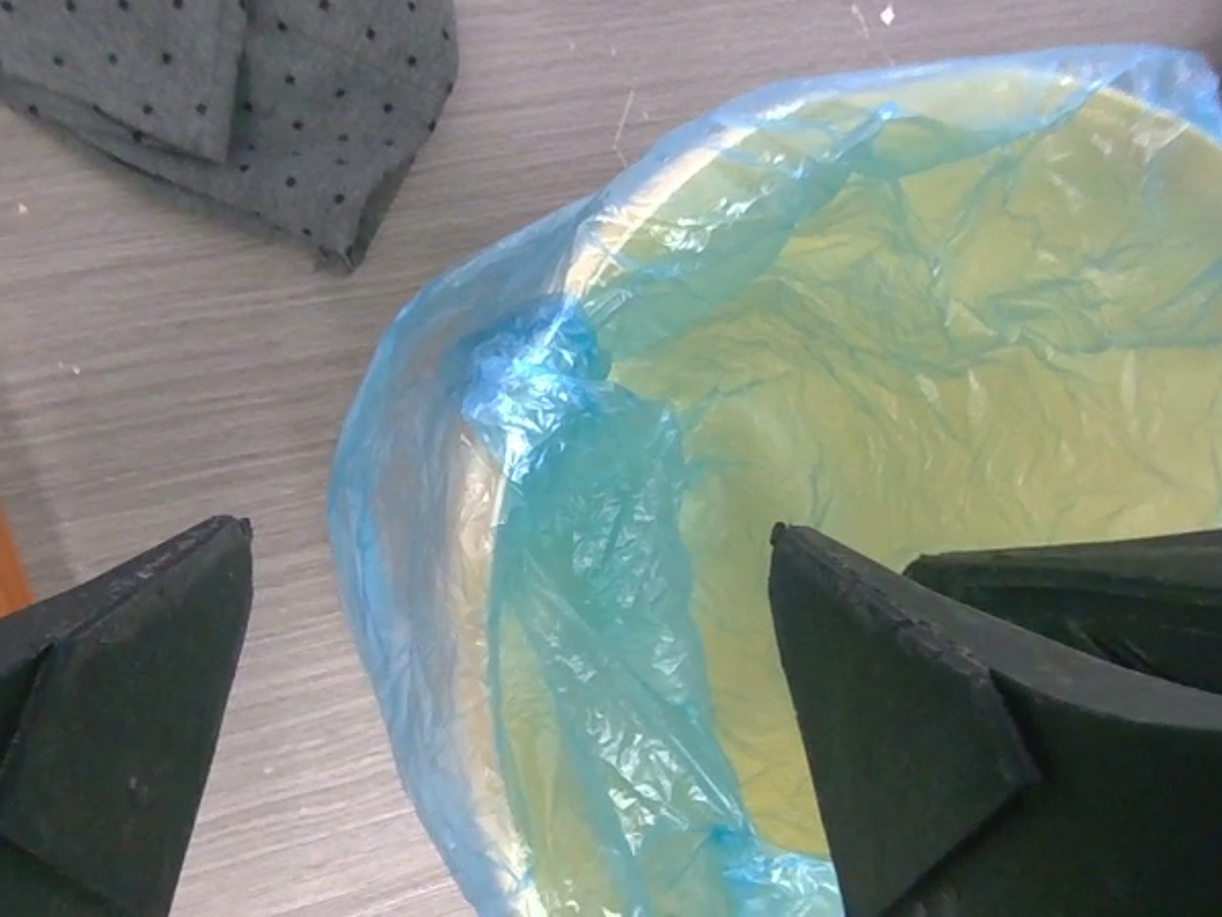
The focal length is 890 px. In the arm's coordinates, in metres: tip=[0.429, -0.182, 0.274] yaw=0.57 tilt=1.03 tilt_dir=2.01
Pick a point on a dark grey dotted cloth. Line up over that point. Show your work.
Dark grey dotted cloth: at (238, 58)
Where the gripper would land: (505, 537)
Gap right in the image ≈ -0.069 m
Gap up in the image ≈ 0.190 m
Image right, in the arm's axes = (cos(yaw), sin(yaw)) = (cos(0.57), sin(0.57)) = (0.842, 0.540)
Image up, in the arm's axes = (-sin(yaw), cos(yaw)) = (-0.540, 0.842)
Move = gap right × image right + gap up × image up = -0.069 × (0.842, 0.540) + 0.190 × (-0.540, 0.842) = (-0.161, 0.123) m
Goal = tip + move = (0.429, -0.182) + (-0.161, 0.123) = (0.268, -0.059) m
Length of the move = √((-0.161)² + 0.123²) = 0.203 m
Already lined up (within 0.02 m)? 0.203 ≥ 0.02, so no
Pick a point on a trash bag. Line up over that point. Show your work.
Trash bag: at (954, 312)
Where the gripper would land: (505, 537)
Gap right in the image ≈ 0.152 m
Gap up in the image ≈ 0.071 m
Image right, in the arm's axes = (cos(yaw), sin(yaw)) = (cos(0.57), sin(0.57)) = (0.842, 0.540)
Image up, in the arm's axes = (-sin(yaw), cos(yaw)) = (-0.540, 0.842)
Move = gap right × image right + gap up × image up = 0.152 × (0.842, 0.540) + 0.071 × (-0.540, 0.842) = (0.090, 0.142) m
Goal = tip + move = (0.429, -0.182) + (0.090, 0.142) = (0.519, -0.040) m
Length of the move = √(0.090² + 0.142²) = 0.168 m
Already lined up (within 0.02 m)? 0.168 ≥ 0.02, so no
